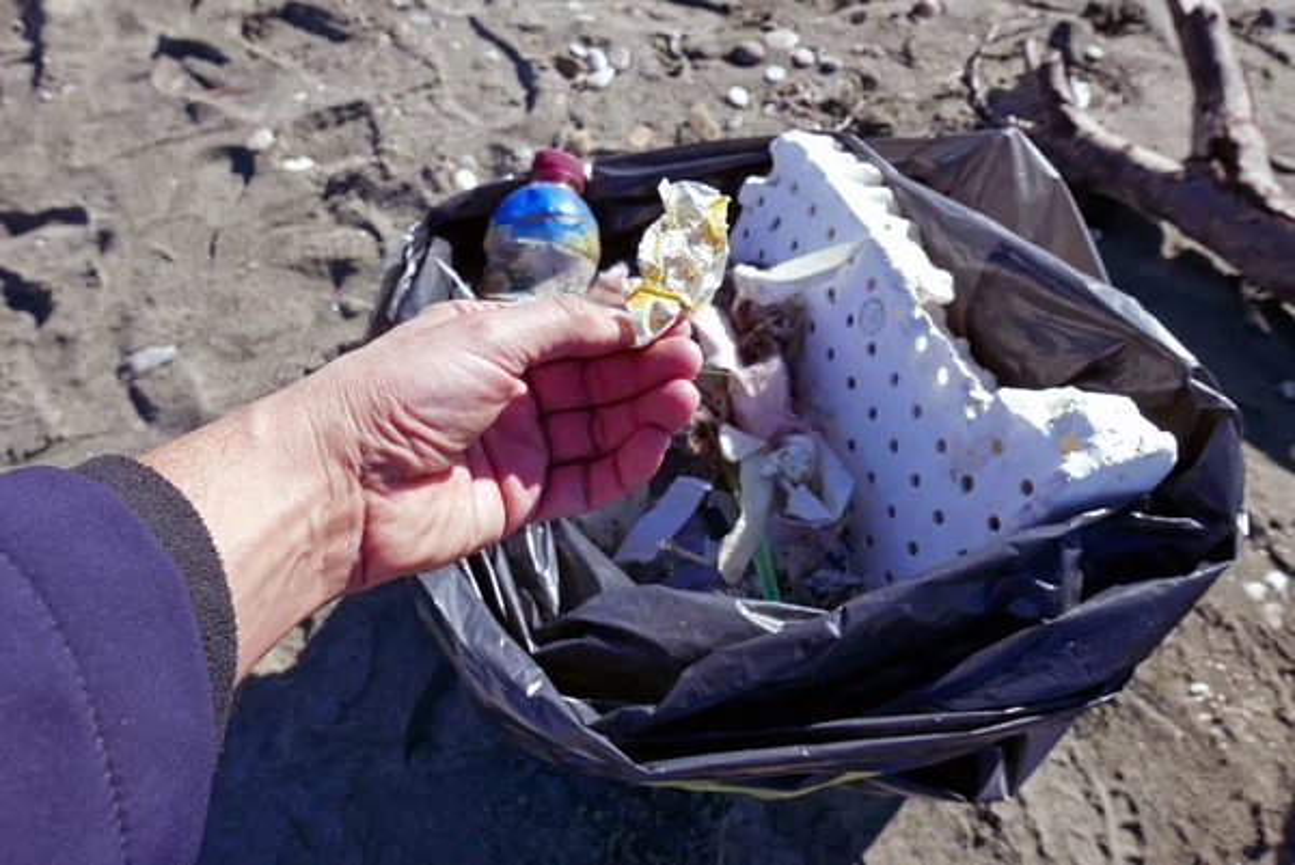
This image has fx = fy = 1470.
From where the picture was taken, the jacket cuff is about 54.2 cm away.
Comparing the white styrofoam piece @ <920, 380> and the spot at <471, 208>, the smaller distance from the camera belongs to the white styrofoam piece @ <920, 380>.
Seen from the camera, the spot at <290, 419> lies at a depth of 63.5 cm.
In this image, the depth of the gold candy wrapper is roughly 62.0 cm.
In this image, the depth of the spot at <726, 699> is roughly 64.3 cm.
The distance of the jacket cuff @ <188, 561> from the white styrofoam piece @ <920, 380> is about 37.7 cm.
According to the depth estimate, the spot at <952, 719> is 62.5 cm from the camera.
